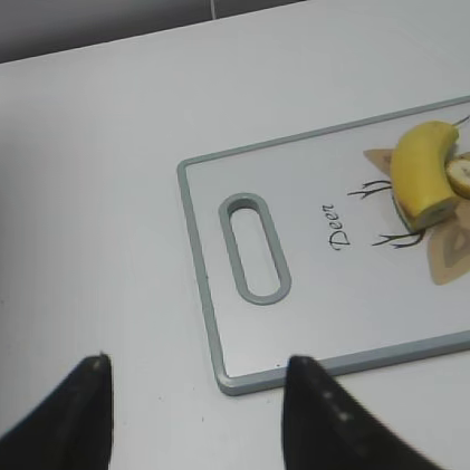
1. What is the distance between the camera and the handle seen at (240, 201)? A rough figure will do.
It's roughly 0.44 meters from the lens.
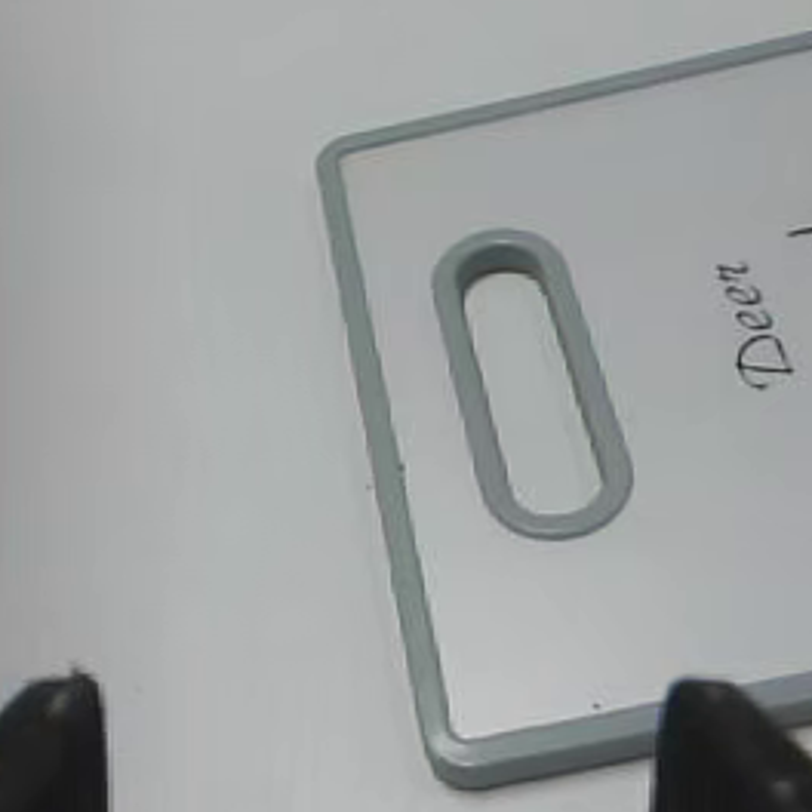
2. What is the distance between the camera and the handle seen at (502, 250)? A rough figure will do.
It's roughly 0.44 meters from the lens.
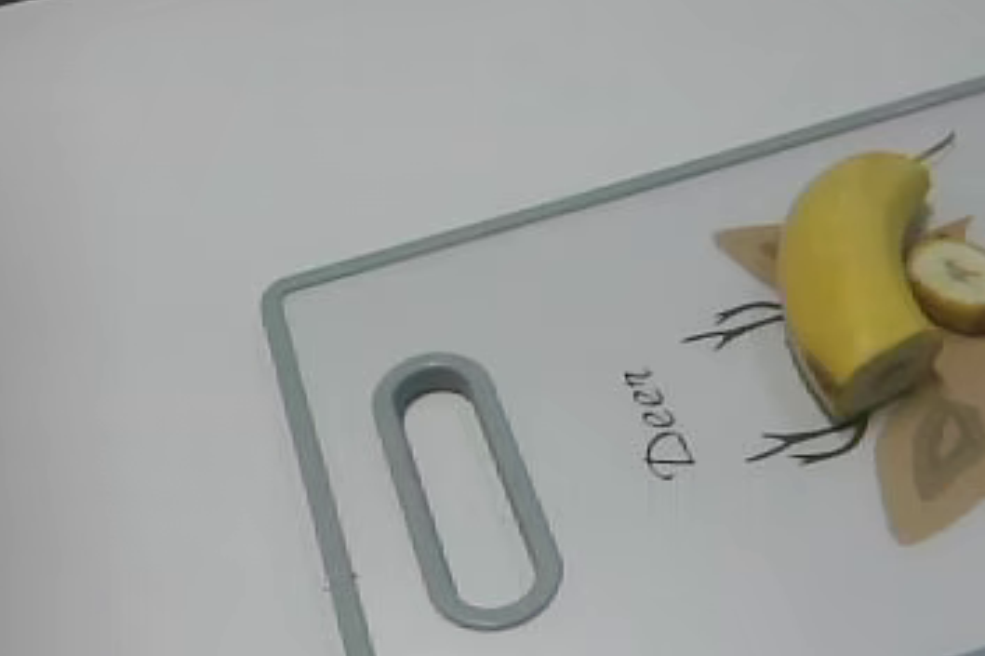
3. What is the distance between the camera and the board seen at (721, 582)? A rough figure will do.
It's roughly 0.37 meters from the lens.
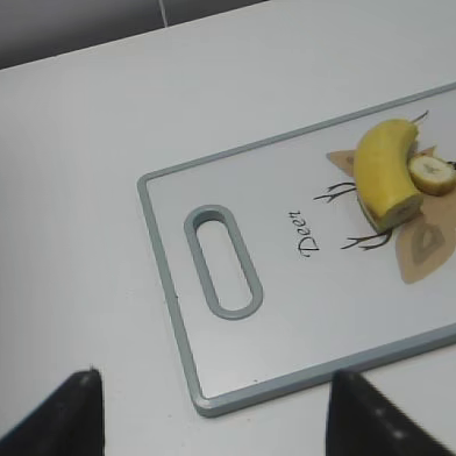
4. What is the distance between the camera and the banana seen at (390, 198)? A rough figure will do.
It's roughly 0.38 meters from the lens.
